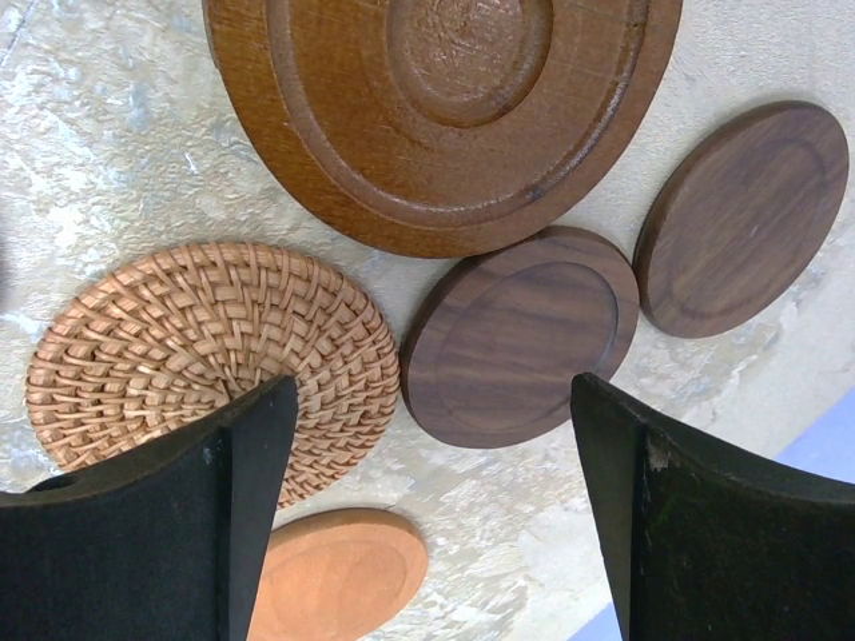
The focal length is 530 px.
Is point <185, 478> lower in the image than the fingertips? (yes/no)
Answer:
yes
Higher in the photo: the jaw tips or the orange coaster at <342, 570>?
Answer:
the jaw tips
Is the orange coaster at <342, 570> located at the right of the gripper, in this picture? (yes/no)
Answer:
no
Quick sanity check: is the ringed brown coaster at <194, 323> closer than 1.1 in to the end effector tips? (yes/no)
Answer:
no
